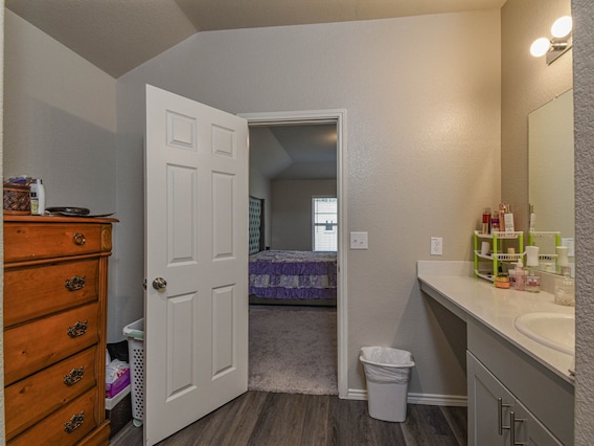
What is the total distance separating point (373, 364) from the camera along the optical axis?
68.4 inches

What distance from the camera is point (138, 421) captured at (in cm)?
173

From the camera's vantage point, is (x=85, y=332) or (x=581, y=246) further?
(x=85, y=332)

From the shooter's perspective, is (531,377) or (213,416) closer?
(531,377)

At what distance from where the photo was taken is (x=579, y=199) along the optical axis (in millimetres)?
509

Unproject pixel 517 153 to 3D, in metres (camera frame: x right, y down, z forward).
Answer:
(1.38, -0.43, 1.71)

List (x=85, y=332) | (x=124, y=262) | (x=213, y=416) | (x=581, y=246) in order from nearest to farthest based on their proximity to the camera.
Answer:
(x=581, y=246) < (x=85, y=332) < (x=213, y=416) < (x=124, y=262)

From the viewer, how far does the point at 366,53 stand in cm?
196

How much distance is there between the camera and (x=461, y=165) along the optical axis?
1897 millimetres

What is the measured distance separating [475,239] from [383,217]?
62 cm

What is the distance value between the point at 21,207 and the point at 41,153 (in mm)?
699

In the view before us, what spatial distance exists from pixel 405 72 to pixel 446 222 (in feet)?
3.55

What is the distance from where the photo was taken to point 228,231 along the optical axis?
1.92 m

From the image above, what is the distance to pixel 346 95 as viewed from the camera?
1.97 metres

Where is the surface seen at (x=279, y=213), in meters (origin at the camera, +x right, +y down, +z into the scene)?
(-0.46, -0.27, 7.47)

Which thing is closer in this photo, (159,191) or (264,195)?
(159,191)

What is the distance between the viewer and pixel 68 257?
1317 mm

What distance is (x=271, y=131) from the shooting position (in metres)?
4.46

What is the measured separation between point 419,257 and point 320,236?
5.53 m

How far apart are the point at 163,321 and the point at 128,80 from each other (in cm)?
187

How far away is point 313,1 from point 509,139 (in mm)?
1557

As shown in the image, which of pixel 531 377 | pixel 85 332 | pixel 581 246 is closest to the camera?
pixel 581 246

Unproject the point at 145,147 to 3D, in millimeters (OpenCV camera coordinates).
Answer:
(-830, -417, 1548)
